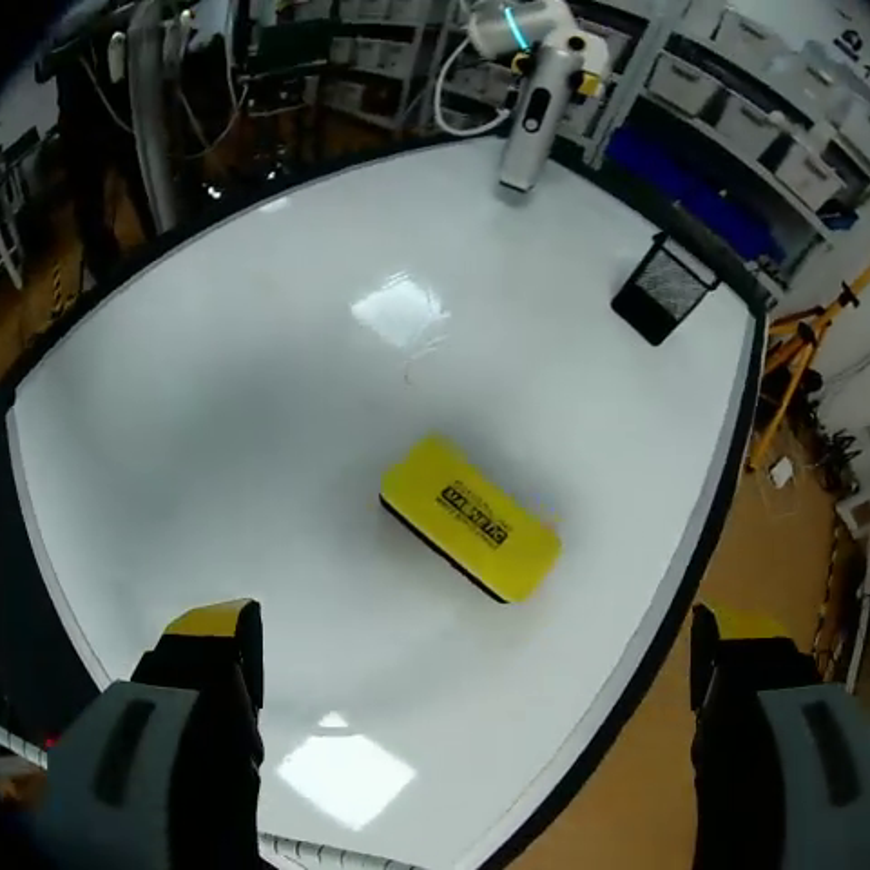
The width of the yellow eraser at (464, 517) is 5 centimetres.
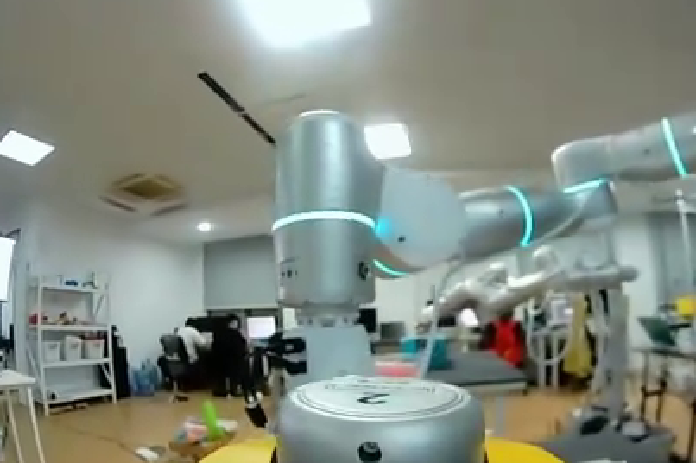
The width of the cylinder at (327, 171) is 9 centimetres.
